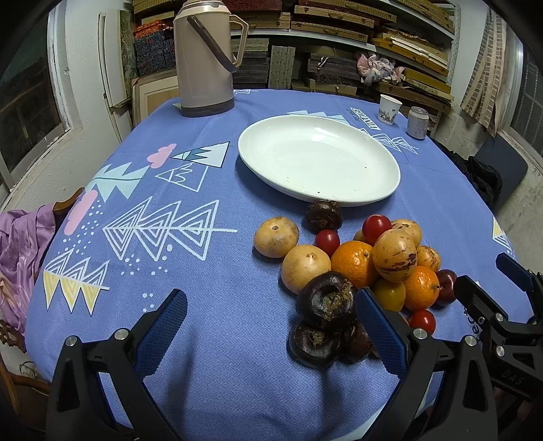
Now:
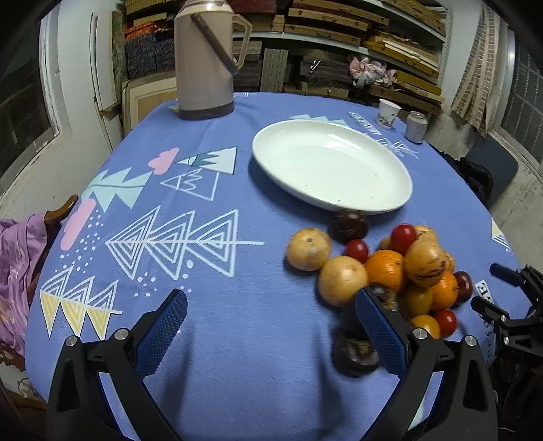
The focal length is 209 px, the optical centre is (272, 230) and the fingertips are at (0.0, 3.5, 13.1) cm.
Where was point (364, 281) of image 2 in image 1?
[324, 270]
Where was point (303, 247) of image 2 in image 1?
[266, 234]
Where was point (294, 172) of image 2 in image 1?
[276, 165]
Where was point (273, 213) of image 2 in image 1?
[251, 203]
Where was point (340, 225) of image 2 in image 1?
[312, 215]
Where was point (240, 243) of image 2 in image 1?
[215, 230]
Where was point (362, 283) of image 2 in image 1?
[321, 271]
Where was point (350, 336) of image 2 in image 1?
[305, 325]
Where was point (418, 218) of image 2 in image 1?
[406, 213]
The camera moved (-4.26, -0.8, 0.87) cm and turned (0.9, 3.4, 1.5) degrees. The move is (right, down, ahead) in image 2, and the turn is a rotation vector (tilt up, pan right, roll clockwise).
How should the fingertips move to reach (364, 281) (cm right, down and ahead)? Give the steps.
Same point in image 1: (324, 270)
Lens distortion: too large to triangulate
Estimated depth ≈ 16.0 cm
Right of the camera ≈ 7.8 cm
Down from the camera ≈ 4.2 cm
From the fingertips = (right, down, depth) − fingertips = (7.8, 4.2, 16.0) − (0.0, 3.5, 13.1) = (7.8, 0.7, 2.9) cm
Between the fingers? no
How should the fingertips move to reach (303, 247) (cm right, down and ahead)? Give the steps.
Same point in image 1: (266, 234)
Lens distortion: small
Corrected for the turn = (266, 234) rotated by (-0.9, -3.4, -1.5) degrees = (254, 238)
Shift in x = 254 − 303 = -49 px
Pixels from centre = 254 − 272 = -18 px
Depth = (focal length × move right − pixels from centre × move ahead) / shift = (209 × (-4.26) − (-18) × 0.87) / (-49) = (-890.34 − (-15.66)) / (-49) = -874.68 / (-49) = 17.9 cm
Right of the camera = (x − centre x) × depth / focal length = (303 − 272) × 17.9 / 209 = 2.7 cm
Down from the camera = (y − centre y) × depth / focal length = (247 − 230) × 17.9 / 209 = 1.5 cm
From the fingertips = (right, down, depth) − fingertips = (2.7, 1.5, 17.9) − (0.0, 3.5, 13.1) = (2.7, -2.0, 4.8) cm
Between the fingers? no
